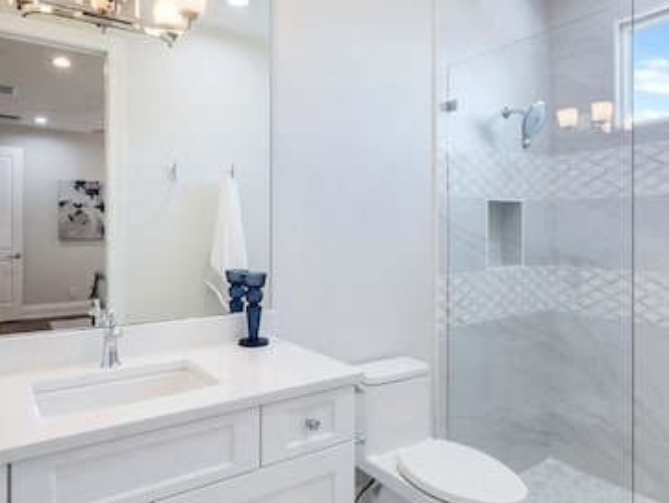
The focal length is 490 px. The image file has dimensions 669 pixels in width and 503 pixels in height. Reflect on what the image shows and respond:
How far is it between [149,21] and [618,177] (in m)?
2.19

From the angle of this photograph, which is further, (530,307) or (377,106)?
(530,307)

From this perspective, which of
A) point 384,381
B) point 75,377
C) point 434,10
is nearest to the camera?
point 75,377

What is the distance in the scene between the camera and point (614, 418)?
2456 millimetres

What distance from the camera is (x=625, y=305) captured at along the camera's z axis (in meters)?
2.45

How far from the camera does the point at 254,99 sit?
177cm

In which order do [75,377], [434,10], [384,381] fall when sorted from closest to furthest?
[75,377]
[384,381]
[434,10]

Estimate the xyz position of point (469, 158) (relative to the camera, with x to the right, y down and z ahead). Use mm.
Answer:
(664, -459, 2412)

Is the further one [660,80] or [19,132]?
[660,80]

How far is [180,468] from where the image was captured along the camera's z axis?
42.3 inches

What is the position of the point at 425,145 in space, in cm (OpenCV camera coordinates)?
(42, -49, 227)

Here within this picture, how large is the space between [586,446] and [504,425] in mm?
441

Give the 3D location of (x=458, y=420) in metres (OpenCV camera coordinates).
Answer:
(0.60, 0.82, 2.39)

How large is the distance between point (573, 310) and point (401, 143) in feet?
4.29

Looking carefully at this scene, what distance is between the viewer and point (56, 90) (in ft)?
4.78

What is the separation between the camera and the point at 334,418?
1339 millimetres

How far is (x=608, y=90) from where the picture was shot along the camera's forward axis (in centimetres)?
230

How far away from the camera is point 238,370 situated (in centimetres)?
138

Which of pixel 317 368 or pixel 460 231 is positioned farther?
pixel 460 231

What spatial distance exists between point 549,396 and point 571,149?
4.30ft

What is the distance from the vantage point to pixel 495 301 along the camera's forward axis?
252 cm

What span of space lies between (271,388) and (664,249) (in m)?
2.12

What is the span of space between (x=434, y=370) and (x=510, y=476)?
2.23 ft
